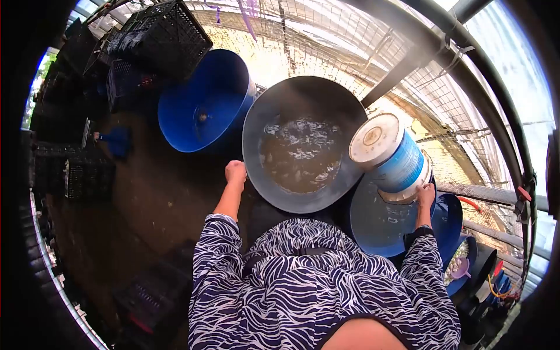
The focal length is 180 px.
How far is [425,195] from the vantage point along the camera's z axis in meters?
0.456

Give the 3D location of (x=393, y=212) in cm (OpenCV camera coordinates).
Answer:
(59.3, 21.5, 87.2)

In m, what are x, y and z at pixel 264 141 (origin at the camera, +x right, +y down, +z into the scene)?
(-0.150, -0.198, 1.084)

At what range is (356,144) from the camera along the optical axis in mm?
637

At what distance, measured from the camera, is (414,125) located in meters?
1.635

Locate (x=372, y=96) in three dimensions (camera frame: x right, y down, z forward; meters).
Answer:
(0.343, -0.318, 0.625)

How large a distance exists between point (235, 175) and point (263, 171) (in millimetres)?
622

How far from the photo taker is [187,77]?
0.737 meters

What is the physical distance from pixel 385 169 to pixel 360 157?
0.317ft

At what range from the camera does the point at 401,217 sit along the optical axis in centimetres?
86.3

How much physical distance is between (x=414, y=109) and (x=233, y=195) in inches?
84.40

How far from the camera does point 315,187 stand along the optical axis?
1106 mm

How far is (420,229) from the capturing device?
378 mm

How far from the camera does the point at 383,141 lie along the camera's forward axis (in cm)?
50.3

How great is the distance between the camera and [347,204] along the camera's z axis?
2.417 feet

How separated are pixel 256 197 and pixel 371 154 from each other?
575 millimetres
